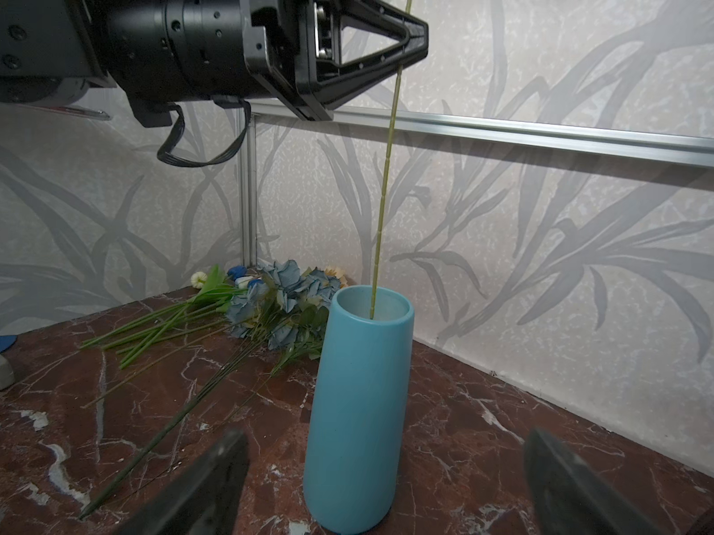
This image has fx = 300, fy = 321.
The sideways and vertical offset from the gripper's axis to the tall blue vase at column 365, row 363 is 1 cm left and 8 cm down.
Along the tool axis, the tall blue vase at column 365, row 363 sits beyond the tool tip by 12 cm.
